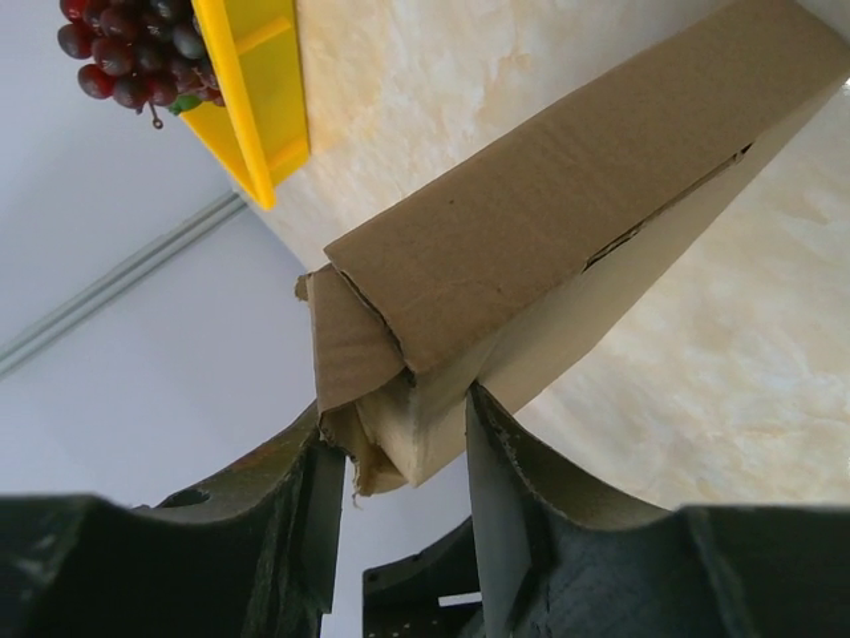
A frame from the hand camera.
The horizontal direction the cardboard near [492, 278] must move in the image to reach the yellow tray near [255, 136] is left.
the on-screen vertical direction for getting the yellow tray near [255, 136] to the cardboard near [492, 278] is down
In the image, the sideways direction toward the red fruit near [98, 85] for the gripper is left.
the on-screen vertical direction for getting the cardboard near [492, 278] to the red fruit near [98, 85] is up
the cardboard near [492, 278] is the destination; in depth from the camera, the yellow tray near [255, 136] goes closer
